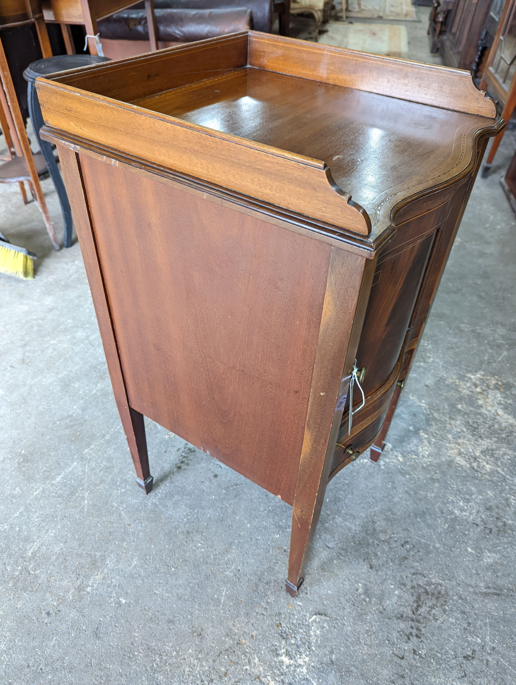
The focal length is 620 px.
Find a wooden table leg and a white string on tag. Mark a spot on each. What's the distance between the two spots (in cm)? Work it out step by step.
Wooden table leg: at (104, 316), depth ~ 100.6 cm
White string on tag: at (351, 395), depth ~ 85.5 cm
Gap across the image ~ 39.6 cm
Depth gap = 100.6 - 85.5 = 15.1 cm
Straight-line distance = sqrt(gap across the image**2 + depth gap**2) = sqrt(39.6**2 + 15.1**2) = 42.4 cm
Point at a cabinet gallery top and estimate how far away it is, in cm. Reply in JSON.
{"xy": [279, 124], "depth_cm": 88.8}
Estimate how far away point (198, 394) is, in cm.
98.5
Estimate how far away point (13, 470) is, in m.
1.33
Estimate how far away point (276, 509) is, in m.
1.28
